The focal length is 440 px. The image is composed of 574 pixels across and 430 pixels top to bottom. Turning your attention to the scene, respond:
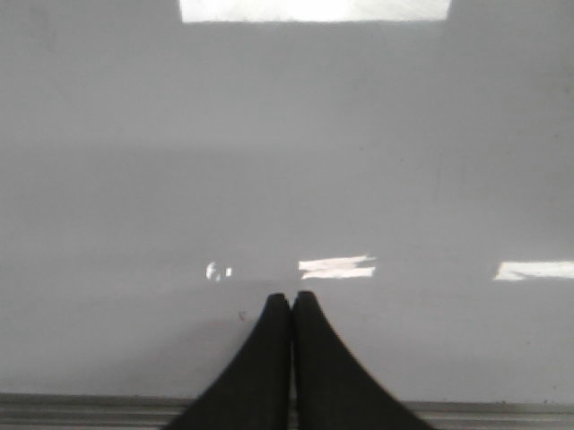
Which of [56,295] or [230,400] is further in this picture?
[56,295]

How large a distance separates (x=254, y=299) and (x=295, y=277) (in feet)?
0.05

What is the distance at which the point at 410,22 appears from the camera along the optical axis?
15.4 centimetres

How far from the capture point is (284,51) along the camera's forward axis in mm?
152

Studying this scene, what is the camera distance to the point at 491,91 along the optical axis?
0.509ft

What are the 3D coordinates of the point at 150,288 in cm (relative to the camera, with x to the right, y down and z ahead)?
(-4.8, 2.8, 14.9)

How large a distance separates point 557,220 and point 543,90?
0.151ft

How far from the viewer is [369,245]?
153 mm

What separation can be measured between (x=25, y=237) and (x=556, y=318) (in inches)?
7.25

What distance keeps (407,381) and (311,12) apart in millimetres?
131

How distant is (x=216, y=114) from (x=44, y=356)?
0.10 meters

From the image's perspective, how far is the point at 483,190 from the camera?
0.508 feet

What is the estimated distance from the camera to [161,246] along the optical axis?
0.492ft

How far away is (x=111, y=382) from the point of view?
14.5cm

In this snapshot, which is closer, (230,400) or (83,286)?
(230,400)

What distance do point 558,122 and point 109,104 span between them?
0.512 ft

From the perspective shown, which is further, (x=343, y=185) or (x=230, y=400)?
(x=343, y=185)

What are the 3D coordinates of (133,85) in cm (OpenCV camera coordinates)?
(-5.4, -4.1, 15.0)

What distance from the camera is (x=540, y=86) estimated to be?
0.16 meters

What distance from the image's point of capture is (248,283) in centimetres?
15.1

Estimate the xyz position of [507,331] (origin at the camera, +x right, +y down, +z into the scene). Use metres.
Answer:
(0.075, 0.044, 0.154)
